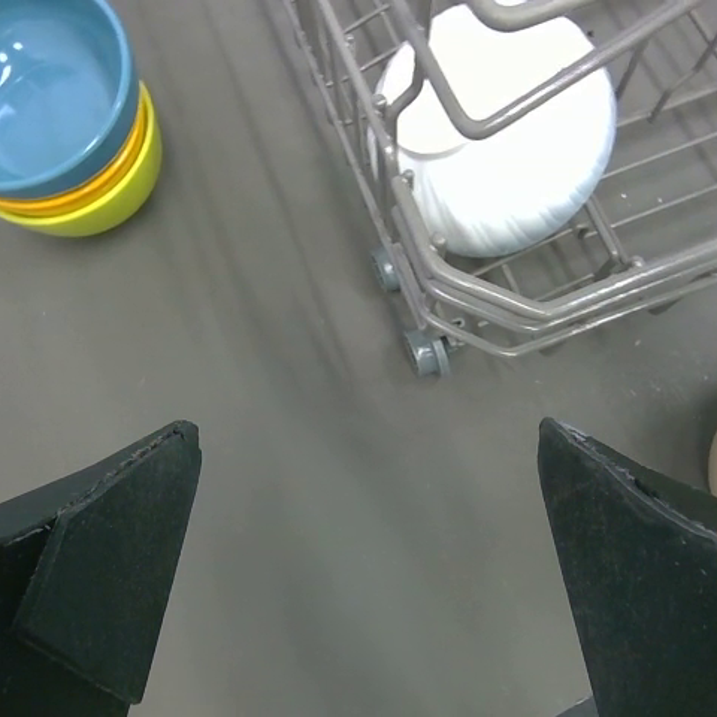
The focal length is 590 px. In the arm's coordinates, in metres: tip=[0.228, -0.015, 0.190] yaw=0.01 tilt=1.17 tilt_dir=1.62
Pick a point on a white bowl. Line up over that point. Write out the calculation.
White bowl: at (498, 193)
Spot straight below the gripper: (397, 489)
Offset right in the image ≈ 0.048 m
Offset up in the image ≈ 0.114 m
Image right, in the arm's axes = (cos(yaw), sin(yaw)) = (cos(0.01), sin(0.01)) = (1.000, 0.010)
Image up, in the arm's axes = (-sin(yaw), cos(yaw)) = (-0.010, 1.000)
Move = offset right · image right + offset up · image up = 0.048 · (1.000, 0.010) + 0.114 · (-0.010, 1.000) = (0.047, 0.114) m
New position = tip + move = (0.228, -0.015) + (0.047, 0.114) = (0.275, 0.099) m
Distance to move = √(0.047² + 0.114²) = 0.123 m
Lined up before the move (within 0.02 m)? 0.123 ≥ 0.02, so no
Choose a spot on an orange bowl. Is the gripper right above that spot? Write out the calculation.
Orange bowl: at (57, 205)
Spot straight below the gripper: (397, 489)
Offset right in the image ≈ -0.167 m
Offset up in the image ≈ 0.134 m
Image right, in the arm's axes = (cos(yaw), sin(yaw)) = (cos(0.01), sin(0.01)) = (1.000, 0.010)
Image up, in the arm's axes = (-sin(yaw), cos(yaw)) = (-0.010, 1.000)
Move = offset right · image right + offset up · image up = -0.167 · (1.000, 0.010) + 0.134 · (-0.010, 1.000) = (-0.168, 0.132) m
New position = tip + move = (0.228, -0.015) + (-0.168, 0.132) = (0.060, 0.117) m
Distance to move = √((-0.168)² + 0.132²) = 0.214 m
Lined up (within 0.02 m)? 0.214 ≥ 0.02, so no
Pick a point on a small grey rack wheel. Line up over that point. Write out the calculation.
Small grey rack wheel: at (429, 351)
Spot straight below the gripper: (397, 489)
Offset right in the image ≈ 0.019 m
Offset up in the image ≈ 0.067 m
Image right, in the arm's axes = (cos(yaw), sin(yaw)) = (cos(0.01), sin(0.01)) = (1.000, 0.010)
Image up, in the arm's axes = (-sin(yaw), cos(yaw)) = (-0.010, 1.000)
Move = offset right · image right + offset up · image up = 0.019 · (1.000, 0.010) + 0.067 · (-0.010, 1.000) = (0.018, 0.067) m
New position = tip + move = (0.228, -0.015) + (0.018, 0.067) = (0.246, 0.052) m
Distance to move = √(0.018² + 0.067²) = 0.069 m
Lined up before the move (within 0.02 m)? 0.069 ≥ 0.02, so no
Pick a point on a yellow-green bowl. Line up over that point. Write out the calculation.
Yellow-green bowl: at (123, 200)
Spot straight below the gripper: (397, 489)
Offset right in the image ≈ -0.147 m
Offset up in the image ≈ 0.151 m
Image right, in the arm's axes = (cos(yaw), sin(yaw)) = (cos(0.01), sin(0.01)) = (1.000, 0.010)
Image up, in the arm's axes = (-sin(yaw), cos(yaw)) = (-0.010, 1.000)
Move = offset right · image right + offset up · image up = -0.147 · (1.000, 0.010) + 0.151 · (-0.010, 1.000) = (-0.149, 0.150) m
New position = tip + move = (0.228, -0.015) + (-0.149, 0.150) = (0.079, 0.135) m
Distance to move = √((-0.149)² + 0.150²) = 0.211 m
Lined up before the move (within 0.02 m)? 0.211 ≥ 0.02, so no
